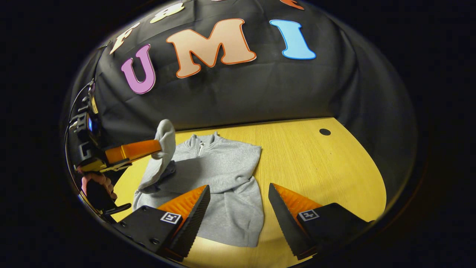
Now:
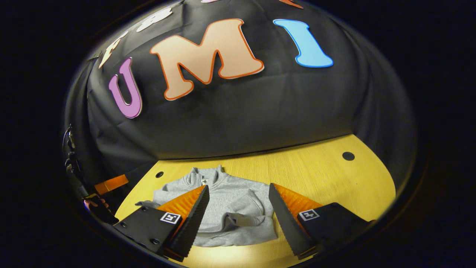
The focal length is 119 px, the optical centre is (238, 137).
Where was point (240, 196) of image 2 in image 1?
[231, 155]
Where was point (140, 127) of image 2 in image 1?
[149, 101]
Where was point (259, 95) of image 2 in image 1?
[251, 77]
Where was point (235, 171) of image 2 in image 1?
[228, 136]
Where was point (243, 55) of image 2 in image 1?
[241, 48]
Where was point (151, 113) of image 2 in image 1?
[161, 88]
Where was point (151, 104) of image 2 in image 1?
[162, 82]
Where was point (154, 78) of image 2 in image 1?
[169, 61]
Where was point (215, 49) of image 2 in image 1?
[220, 42]
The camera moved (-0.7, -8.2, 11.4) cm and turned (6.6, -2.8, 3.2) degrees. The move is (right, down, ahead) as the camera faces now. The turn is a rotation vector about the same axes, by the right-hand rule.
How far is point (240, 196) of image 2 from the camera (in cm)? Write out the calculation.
Same point in image 1: (231, 155)
Lens distortion: too large to triangulate
Depth ≈ 30.6 cm
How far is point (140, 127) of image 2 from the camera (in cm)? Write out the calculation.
Same point in image 1: (149, 101)
Lens distortion: too large to triangulate
Depth ≈ 42.5 cm
